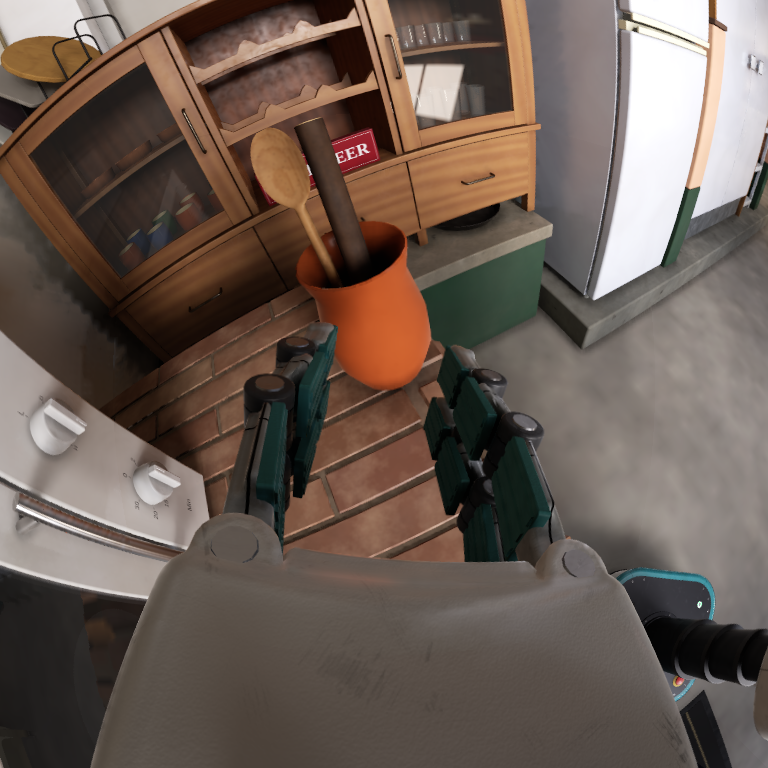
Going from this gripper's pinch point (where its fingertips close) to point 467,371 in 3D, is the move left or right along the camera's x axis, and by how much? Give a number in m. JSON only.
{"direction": "right", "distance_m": 0.033}

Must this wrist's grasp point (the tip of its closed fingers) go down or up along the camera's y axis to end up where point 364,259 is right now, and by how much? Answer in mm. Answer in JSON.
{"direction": "up", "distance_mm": 129}

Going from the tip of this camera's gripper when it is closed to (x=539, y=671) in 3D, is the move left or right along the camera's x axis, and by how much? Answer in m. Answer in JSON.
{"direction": "right", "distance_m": 0.021}

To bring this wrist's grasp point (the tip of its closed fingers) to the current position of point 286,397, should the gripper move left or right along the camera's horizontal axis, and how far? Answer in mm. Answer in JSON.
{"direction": "left", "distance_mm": 27}

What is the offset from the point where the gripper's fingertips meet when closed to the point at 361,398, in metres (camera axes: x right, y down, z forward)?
(-0.027, 0.010, 0.266)

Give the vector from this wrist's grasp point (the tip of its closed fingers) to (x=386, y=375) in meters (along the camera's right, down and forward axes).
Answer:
(0.002, -0.016, 0.213)

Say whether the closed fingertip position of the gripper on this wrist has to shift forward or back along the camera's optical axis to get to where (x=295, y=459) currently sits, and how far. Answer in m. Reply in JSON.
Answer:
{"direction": "back", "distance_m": 0.038}

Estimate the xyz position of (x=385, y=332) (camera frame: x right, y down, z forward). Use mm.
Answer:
(1, -48, 317)

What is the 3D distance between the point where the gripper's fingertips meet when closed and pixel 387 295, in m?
0.168

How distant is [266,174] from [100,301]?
43.87 inches

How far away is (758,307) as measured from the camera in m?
1.236

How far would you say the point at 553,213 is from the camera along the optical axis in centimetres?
125.5

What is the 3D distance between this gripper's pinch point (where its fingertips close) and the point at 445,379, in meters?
0.029

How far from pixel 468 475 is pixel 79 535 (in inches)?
8.83

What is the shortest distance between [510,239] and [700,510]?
1324mm

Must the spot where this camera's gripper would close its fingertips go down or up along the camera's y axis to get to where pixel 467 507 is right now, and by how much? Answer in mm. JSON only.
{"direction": "down", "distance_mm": 37}

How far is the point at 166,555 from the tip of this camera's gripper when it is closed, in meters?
0.213

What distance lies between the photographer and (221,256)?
34.26 inches

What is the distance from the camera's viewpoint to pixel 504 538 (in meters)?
0.079

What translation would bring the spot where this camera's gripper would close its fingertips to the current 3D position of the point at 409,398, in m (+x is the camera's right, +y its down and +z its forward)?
(0.029, 0.010, 0.252)
